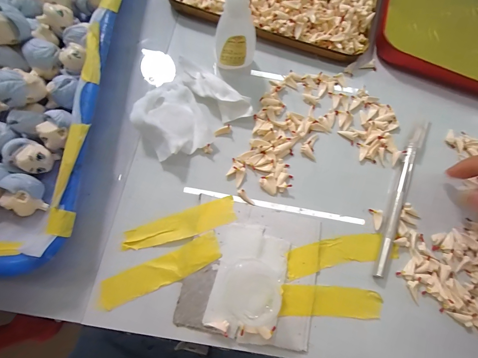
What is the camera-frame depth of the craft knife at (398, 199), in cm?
19.2
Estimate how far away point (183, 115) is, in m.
0.179
